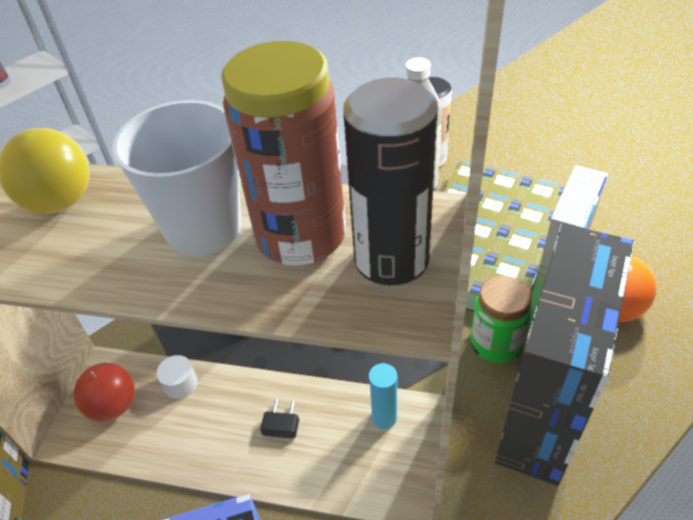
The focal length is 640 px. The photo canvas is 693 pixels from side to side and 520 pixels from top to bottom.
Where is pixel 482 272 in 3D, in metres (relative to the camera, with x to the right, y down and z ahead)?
(0.169, 0.016, 0.801)

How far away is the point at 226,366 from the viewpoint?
2.507 ft

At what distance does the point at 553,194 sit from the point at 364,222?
1.850ft

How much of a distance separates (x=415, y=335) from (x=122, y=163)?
8.62 inches

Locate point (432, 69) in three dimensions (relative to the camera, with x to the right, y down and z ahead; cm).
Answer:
(35.4, -78.4, 264.9)

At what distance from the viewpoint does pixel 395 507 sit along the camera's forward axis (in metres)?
0.640

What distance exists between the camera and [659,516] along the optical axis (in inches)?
55.23

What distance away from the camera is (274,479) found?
0.666m

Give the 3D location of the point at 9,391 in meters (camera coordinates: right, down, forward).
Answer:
(-0.346, 0.134, 0.647)

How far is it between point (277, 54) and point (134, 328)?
1.763ft

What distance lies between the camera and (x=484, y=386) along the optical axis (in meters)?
0.733

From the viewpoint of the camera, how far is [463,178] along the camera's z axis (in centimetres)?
92.2

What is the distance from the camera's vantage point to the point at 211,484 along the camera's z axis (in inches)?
26.24

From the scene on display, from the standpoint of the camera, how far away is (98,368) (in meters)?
0.701

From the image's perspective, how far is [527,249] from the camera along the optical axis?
0.823 metres

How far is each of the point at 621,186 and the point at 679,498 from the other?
86.3 centimetres
